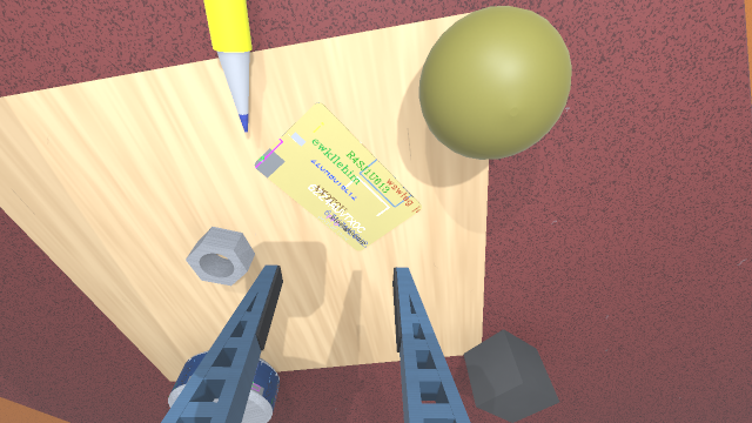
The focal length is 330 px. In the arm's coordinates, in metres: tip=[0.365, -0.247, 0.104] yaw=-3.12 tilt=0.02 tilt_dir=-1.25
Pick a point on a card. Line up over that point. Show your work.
Card: at (337, 179)
Where the gripper would land: (351, 165)
Gap right in the picture: about -0.008 m
Gap up in the picture: about -0.009 m
Picture right, in the arm's axes = (cos(yaw), sin(yaw)) = (cos(-3.12), sin(-3.12)) = (-1.000, -0.022)
Picture up, in the arm's axes = (-sin(yaw), cos(yaw)) = (0.022, -1.000)
Move = gap right * picture right + gap up * picture up = -0.008 * (-1.000, -0.022) + (-0.009) * (0.022, -1.000) = (0.008, 0.009) m
Goal = tip + move = (0.365, -0.247) + (0.008, 0.009) = (0.373, -0.238) m
Length of the move = sqrt(0.008^2 + 0.009^2) = 0.012 m
Lined up already (within 0.02 m)? 0.012 < 0.02, so yes
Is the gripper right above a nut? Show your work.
Nut: at (216, 263)
Where the gripper would land: (351, 165)
Gap right in the picture: about -0.090 m
Gap up in the picture: about -0.071 m
Picture right, in the arm's axes = (cos(yaw), sin(yaw)) = (cos(-3.12), sin(-3.12)) = (-1.000, -0.022)
Picture up, in the arm's axes = (-sin(yaw), cos(yaw)) = (0.022, -1.000)
Move = gap right * picture right + gap up * picture up = -0.090 * (-1.000, -0.022) + (-0.071) * (0.022, -1.000) = (0.088, 0.073) m
Goal = tip + move = (0.365, -0.247) + (0.088, 0.073) = (0.453, -0.174) m
Length of the move = sqrt(0.088^2 + 0.073^2) = 0.114 m
Lined up (within 0.02 m)? 0.114 >= 0.02, so no
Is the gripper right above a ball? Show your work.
Ball: at (495, 82)
Where the gripper would land: (351, 165)
Gap right in the picture: about 0.050 m
Gap up in the picture: about 0.059 m
Picture right, in the arm's axes = (cos(yaw), sin(yaw)) = (cos(-3.12), sin(-3.12)) = (-1.000, -0.022)
Picture up, in the arm's axes = (-sin(yaw), cos(yaw)) = (0.022, -1.000)
Move = gap right * picture right + gap up * picture up = 0.050 * (-1.000, -0.022) + 0.059 * (0.022, -1.000) = (-0.049, -0.060) m
Goal = tip + move = (0.365, -0.247) + (-0.049, -0.060) = (0.316, -0.307) m
Length of the move = sqrt((-0.049)^2 + (-0.060)^2) = 0.077 m
Lined up (within 0.02 m)? 0.077 >= 0.02, so no
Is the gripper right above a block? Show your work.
Block: at (509, 377)
Where the gripper would land: (351, 165)
Gap right in the picture: about 0.116 m
Gap up in the picture: about -0.153 m
Picture right, in the arm's axes = (cos(yaw), sin(yaw)) = (cos(-3.12), sin(-3.12)) = (-1.000, -0.022)
Picture up, in the arm's axes = (-sin(yaw), cos(yaw)) = (0.022, -1.000)
Move = gap right * picture right + gap up * picture up = 0.116 * (-1.000, -0.022) + (-0.153) * (0.022, -1.000) = (-0.119, 0.150) m
Goal = tip + move = (0.365, -0.247) + (-0.119, 0.150) = (0.246, -0.097) m
Length of the move = sqrt((-0.119)^2 + 0.150^2) = 0.191 m
Lined up (within 0.02 m)? 0.191 >= 0.02, so no
